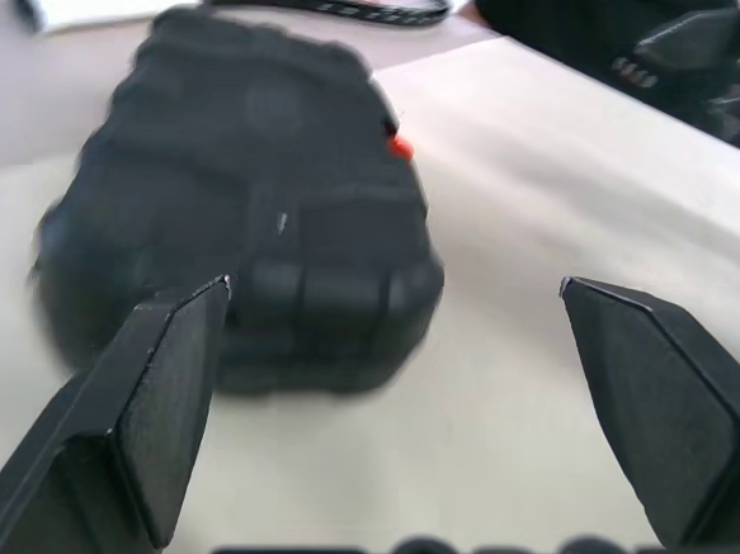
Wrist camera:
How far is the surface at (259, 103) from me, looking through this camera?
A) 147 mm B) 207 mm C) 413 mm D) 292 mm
B) 207 mm
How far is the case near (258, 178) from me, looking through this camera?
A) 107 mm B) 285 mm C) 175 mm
C) 175 mm
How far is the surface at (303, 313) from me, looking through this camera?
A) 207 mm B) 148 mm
B) 148 mm
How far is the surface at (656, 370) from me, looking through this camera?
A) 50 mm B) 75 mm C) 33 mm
B) 75 mm
